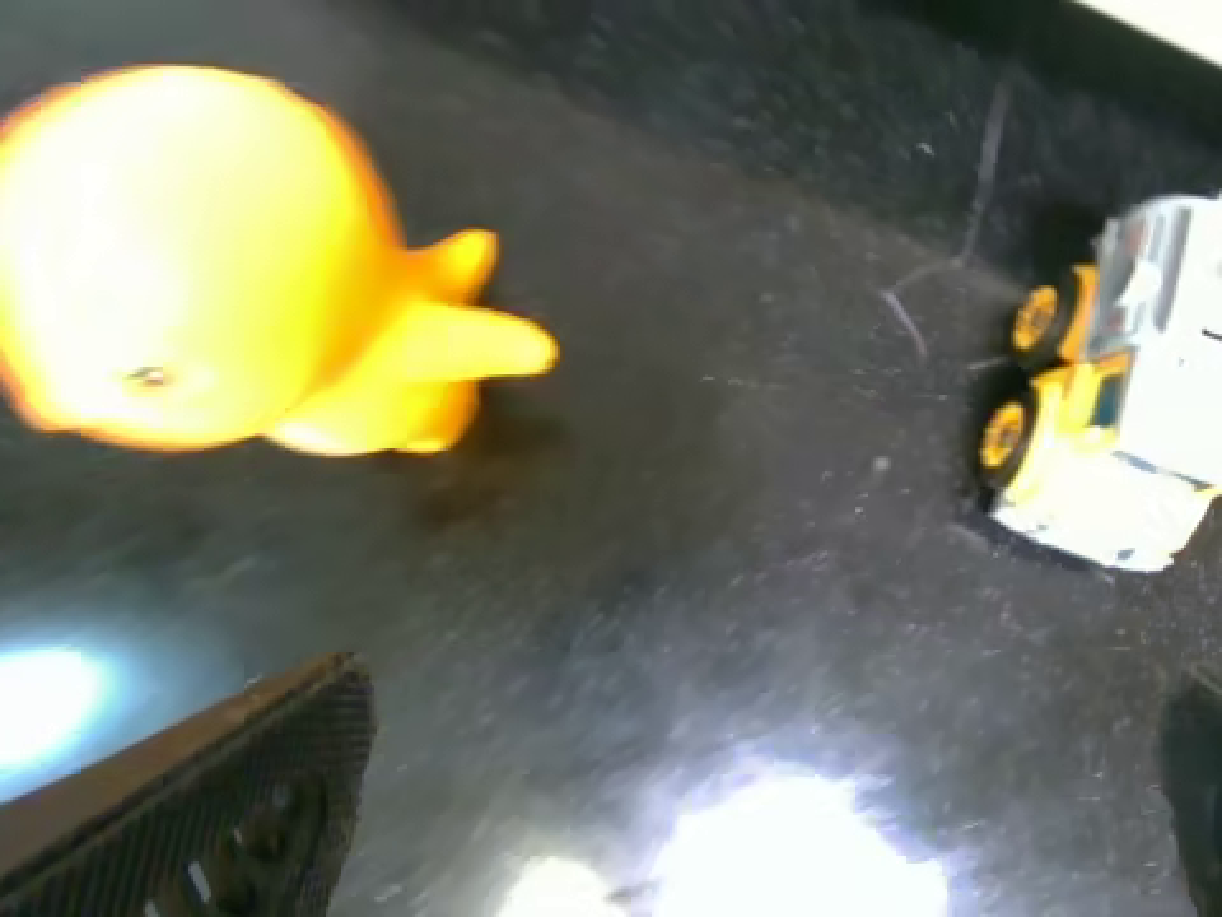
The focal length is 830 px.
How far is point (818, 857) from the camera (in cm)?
25.6
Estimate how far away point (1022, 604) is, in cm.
28.0
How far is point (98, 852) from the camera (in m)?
0.07
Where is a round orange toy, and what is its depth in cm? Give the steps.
Position in the image: (210, 309)
Endpoints: (243, 436), (254, 77)
Span in the image = √((254 − 243)² + (436 − 77)²) = 359 px
Real span ≈ 6.4 cm
Distance from the camera = focal length × real span / span in the image = 830 × 6.4 / 359 = 14.8 cm
